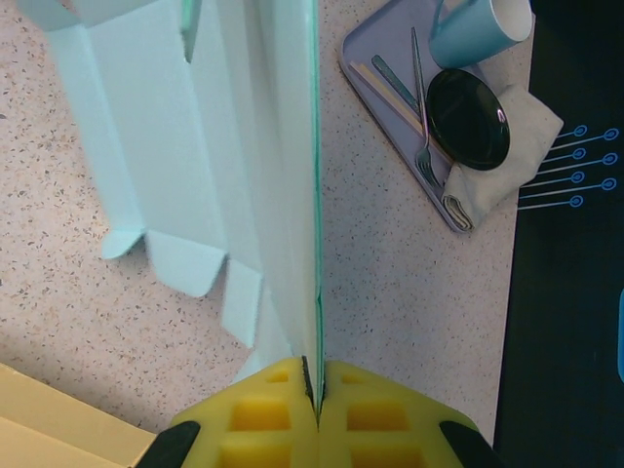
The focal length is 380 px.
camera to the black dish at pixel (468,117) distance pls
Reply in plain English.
0.529 m, roughly.
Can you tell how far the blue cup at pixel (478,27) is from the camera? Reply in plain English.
About 0.452 m from the camera.
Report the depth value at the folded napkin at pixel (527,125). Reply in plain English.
I'd estimate 0.560 m.
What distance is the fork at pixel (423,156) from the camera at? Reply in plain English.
It's roughly 0.498 m from the lens.
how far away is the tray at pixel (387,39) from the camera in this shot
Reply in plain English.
Around 0.485 m.
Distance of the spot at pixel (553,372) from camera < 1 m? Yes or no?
Yes
